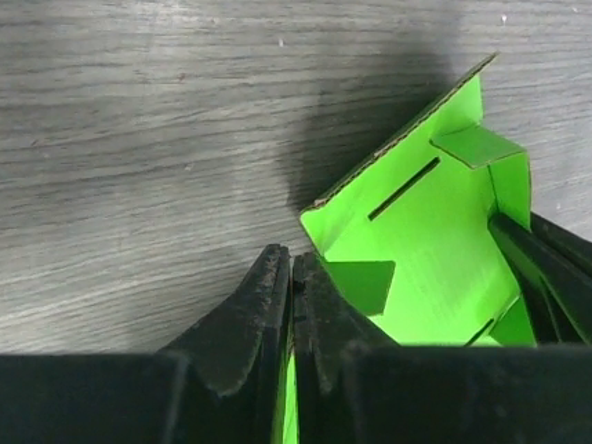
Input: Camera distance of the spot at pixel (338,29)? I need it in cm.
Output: 17.1 cm
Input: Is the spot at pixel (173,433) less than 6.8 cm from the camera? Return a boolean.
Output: True
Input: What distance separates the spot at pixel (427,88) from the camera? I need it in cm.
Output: 20.4 cm
